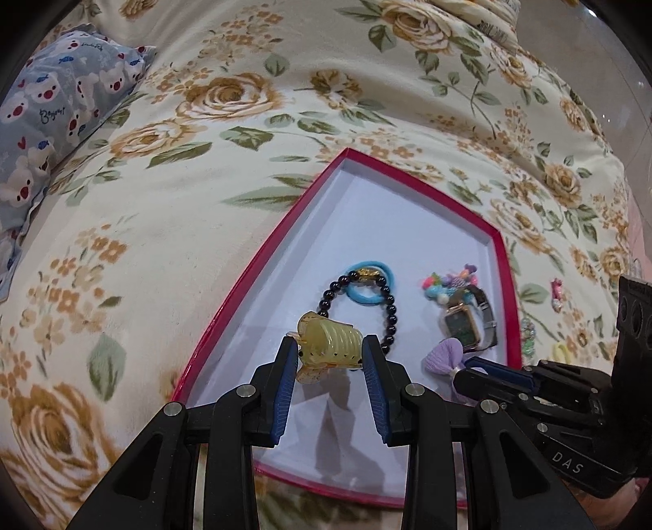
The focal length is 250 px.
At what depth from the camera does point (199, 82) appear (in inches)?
11.70

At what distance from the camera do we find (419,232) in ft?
0.799

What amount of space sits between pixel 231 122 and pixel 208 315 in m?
0.322

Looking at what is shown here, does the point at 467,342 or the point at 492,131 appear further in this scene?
the point at 492,131

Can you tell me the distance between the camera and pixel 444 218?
0.272 m

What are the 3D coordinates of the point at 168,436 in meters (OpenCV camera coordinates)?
(-0.048, 0.046, 0.052)

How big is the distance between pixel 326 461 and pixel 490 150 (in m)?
0.644

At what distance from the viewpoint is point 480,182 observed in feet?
1.209

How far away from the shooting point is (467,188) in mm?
338

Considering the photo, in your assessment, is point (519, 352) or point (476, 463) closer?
point (476, 463)

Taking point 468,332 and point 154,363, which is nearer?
point 154,363

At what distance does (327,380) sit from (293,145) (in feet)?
0.983

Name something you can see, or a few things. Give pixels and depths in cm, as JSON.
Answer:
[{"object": "red tray", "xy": [228, 298], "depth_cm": 12.6}]

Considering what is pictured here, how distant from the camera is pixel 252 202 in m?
0.212

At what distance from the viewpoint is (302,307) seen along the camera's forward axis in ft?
0.544

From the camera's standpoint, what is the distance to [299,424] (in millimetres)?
125

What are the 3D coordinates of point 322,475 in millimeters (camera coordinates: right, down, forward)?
(-4, 110, 109)

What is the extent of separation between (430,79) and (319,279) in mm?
487
